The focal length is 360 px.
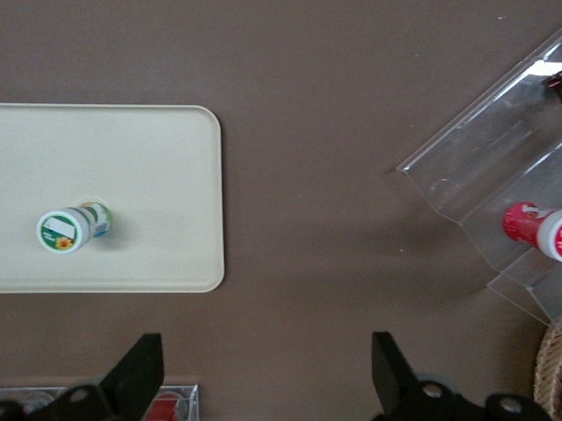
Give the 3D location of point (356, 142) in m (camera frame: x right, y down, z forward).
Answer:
(0.108, -0.096, 0.510)

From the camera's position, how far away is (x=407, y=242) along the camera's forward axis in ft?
1.76

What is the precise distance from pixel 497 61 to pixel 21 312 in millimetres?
788

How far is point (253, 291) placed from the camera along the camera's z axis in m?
0.55

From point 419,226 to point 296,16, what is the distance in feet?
1.13

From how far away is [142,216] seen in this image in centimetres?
52.5

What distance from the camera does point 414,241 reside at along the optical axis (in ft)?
1.76

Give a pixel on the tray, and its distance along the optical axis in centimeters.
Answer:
(167,194), 51.9 centimeters

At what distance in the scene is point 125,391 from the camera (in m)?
0.11

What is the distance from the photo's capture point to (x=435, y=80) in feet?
1.62

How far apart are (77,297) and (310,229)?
1.205ft

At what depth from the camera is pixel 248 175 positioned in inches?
20.36

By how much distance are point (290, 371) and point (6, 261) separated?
1.507ft

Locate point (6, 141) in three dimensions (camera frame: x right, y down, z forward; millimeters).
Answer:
(-381, -97, 506)

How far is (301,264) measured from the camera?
0.54 metres

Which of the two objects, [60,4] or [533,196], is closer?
[60,4]

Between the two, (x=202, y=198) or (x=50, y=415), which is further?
(x=202, y=198)

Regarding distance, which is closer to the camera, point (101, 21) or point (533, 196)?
point (101, 21)
